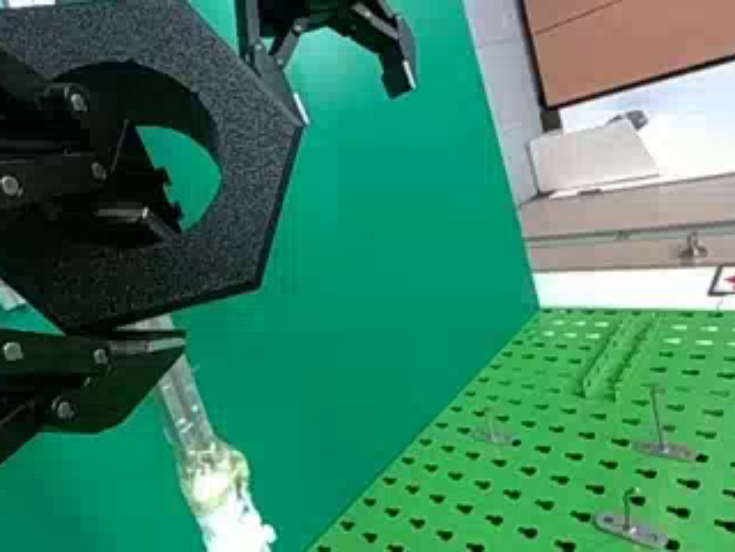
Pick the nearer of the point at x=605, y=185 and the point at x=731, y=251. the point at x=731, y=251
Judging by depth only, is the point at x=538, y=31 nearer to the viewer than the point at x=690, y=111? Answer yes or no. no
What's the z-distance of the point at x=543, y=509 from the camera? 0.65 m
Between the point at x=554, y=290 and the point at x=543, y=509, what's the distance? 0.99 m
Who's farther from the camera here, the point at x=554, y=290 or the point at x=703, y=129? the point at x=703, y=129
